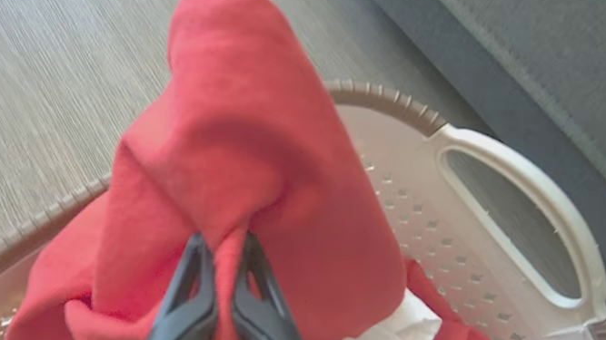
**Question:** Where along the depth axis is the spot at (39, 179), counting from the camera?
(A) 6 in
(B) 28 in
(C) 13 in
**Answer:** C

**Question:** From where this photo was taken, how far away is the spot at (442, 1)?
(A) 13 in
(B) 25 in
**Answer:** A

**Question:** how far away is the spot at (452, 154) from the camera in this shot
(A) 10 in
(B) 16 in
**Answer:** A

